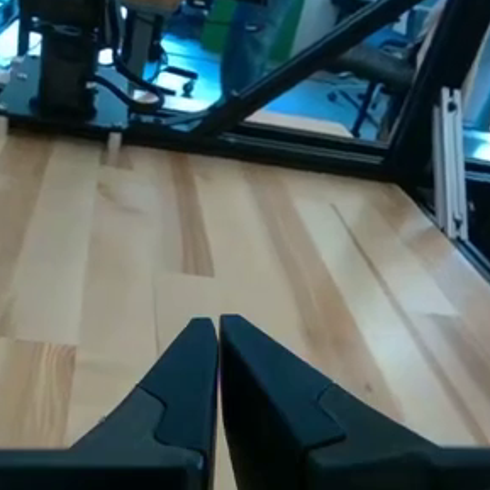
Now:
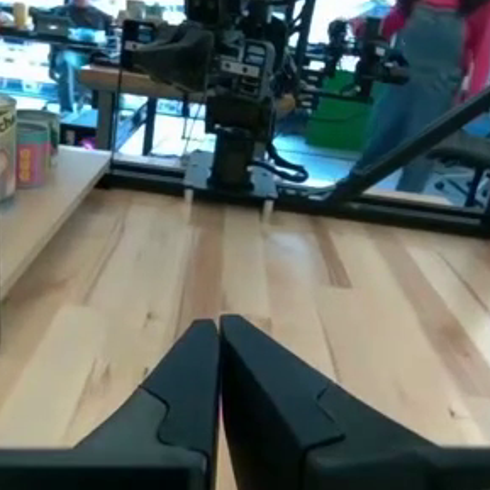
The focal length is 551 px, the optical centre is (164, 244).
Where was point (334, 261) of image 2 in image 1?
[195, 226]
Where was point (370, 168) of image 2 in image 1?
[252, 88]
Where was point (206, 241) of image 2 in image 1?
[7, 200]
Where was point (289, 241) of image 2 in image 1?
[135, 195]
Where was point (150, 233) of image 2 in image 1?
out of view
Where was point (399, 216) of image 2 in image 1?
[285, 153]
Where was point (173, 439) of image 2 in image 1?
on the gripper
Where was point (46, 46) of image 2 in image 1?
out of view
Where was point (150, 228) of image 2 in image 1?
out of view
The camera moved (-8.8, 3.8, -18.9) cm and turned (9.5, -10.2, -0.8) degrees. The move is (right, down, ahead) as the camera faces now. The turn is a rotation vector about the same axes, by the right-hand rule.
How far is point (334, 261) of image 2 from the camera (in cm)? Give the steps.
Match in image 1: (195, 226)
Lens distortion: small
Corrected for the turn = (195, 226) rotated by (-9.5, 10.2, 0.8) degrees = (296, 320)
Disparity in y = 320 - 261 = 59 px
Pixels from centre = 320 - 244 = 76 px
Depth = (focal length × move down - pixels from centre × move ahead) / disparity = (551 × 3.8 - 76 × (-18.9)) / 59 = (2093.8 - (-1436.4)) / 59 = 3530.2 / 59 = 59.8 cm
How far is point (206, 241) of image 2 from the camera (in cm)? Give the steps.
Match in image 1: (7, 200)
Lens distortion: small
Corrected for the turn = (7, 200) rotated by (-9.5, 10.2, 0.8) degrees = (109, 290)
Disparity in x = 109 - 206 = -97 px
Pixels from centre = 109 - 164 = -55 px
Depth = (focal length × move right - pixels from centre × move ahead) / disparity = (551 × (-8.8) - (-55) × (-18.9)) / (-97) = (-4848.8 - 1039.5) / (-97) = -5888.3 / (-97) = 60.7 cm
